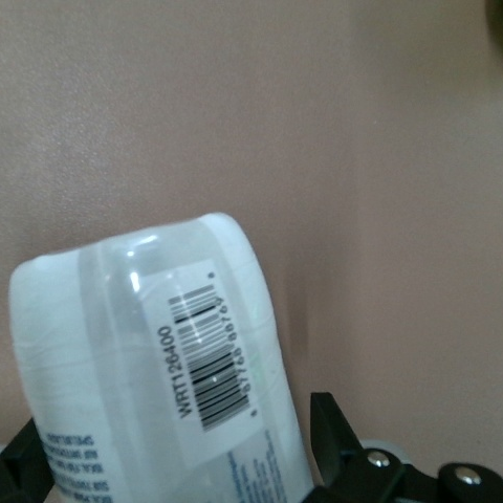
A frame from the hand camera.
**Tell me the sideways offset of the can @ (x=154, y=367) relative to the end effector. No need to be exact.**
The left-right offset of the can @ (x=154, y=367) with respect to the end effector is 7 millimeters to the left.

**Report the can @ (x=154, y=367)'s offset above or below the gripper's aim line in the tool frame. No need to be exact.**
In the end effector frame, the vertical misalignment between the approach axis and the can @ (x=154, y=367) is 34 millimeters up.

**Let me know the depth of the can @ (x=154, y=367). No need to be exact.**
Looking through the camera, the can @ (x=154, y=367) is about 113 millimeters away.

